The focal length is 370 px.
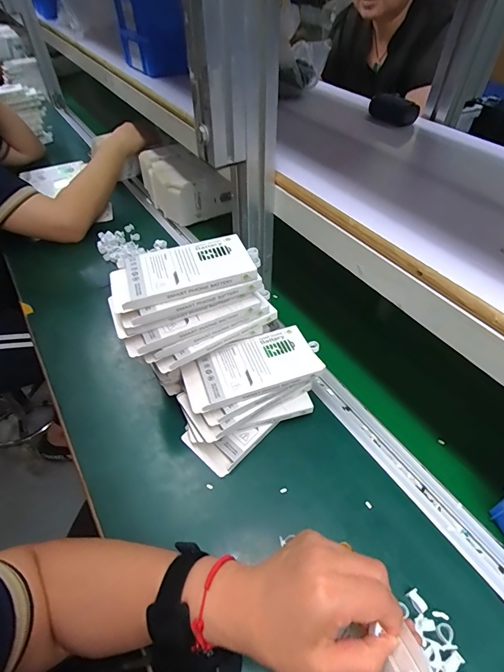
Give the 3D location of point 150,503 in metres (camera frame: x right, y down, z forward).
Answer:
(-0.110, 0.182, 0.405)

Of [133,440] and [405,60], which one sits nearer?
[133,440]

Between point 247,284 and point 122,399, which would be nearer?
point 247,284

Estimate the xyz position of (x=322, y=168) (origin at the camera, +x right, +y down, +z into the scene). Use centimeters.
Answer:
(11.0, -26.2, 58.0)

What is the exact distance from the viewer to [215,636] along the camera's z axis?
255 mm

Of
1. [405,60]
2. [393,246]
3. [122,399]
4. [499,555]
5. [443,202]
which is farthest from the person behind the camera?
[405,60]

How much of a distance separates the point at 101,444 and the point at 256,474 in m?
0.190

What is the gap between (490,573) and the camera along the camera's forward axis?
36.4cm

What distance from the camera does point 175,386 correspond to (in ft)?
1.571

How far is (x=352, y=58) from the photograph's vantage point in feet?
3.432

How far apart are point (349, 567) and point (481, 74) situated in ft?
2.116

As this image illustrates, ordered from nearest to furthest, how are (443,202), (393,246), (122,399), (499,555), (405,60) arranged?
(393,246), (499,555), (122,399), (443,202), (405,60)

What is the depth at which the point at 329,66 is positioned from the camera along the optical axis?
105.7cm

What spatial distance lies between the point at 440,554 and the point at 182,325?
13.91 inches

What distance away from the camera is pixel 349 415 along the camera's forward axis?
482 mm

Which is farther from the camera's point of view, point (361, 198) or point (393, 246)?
point (361, 198)

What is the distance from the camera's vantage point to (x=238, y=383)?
412mm

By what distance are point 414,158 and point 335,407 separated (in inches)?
15.75

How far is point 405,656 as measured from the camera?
24.6 cm

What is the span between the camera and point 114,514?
0.399 m

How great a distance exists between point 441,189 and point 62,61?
50.81 inches

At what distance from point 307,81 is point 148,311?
1.636 feet

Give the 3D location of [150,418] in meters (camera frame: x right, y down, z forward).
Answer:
(-0.130, 0.106, 0.477)
